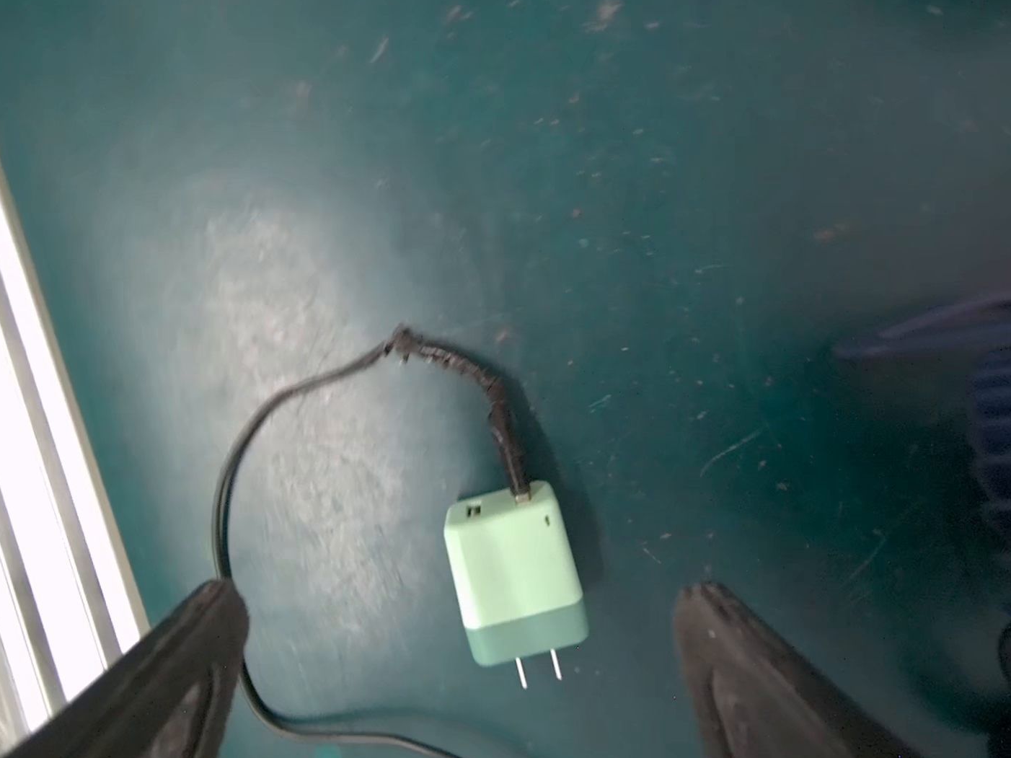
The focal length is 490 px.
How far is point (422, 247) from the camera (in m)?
0.20
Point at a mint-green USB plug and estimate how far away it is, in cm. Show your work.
Position in the image: (514, 569)
Edge pixels: (459, 602), (576, 572)
Size in pixels = √((576 - 459)² + (602 - 572)²) = 121 px
True size ≈ 4.1 cm
Distance = focal length × true size / size in pixels = 490 × 4.1 / 121 = 16.6 cm
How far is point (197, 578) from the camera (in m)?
0.20
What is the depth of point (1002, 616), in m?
0.17
